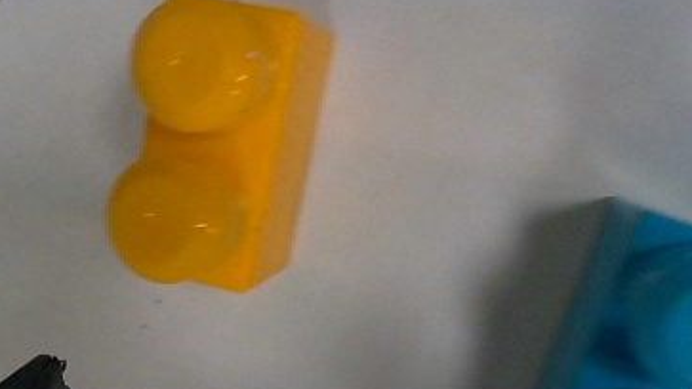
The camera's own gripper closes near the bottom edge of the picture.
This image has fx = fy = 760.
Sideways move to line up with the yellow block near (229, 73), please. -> 2.5 cm to the left, more or less.
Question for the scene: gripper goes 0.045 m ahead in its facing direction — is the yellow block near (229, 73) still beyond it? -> yes
